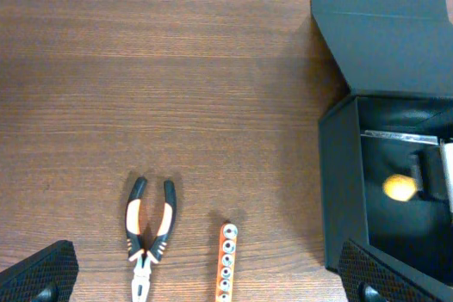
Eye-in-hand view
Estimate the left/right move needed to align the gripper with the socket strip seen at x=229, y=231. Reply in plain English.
I need to move sideways to line up with the socket strip seen at x=229, y=231, and the move is 0.022 m right.
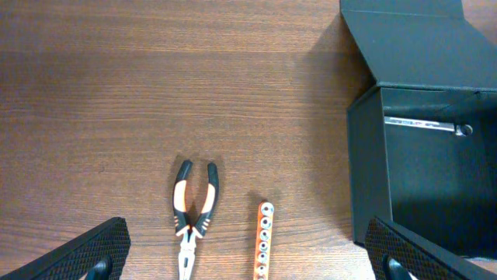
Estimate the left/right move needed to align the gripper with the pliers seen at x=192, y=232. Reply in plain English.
I need to move sideways to line up with the pliers seen at x=192, y=232, and the move is 0.068 m left.
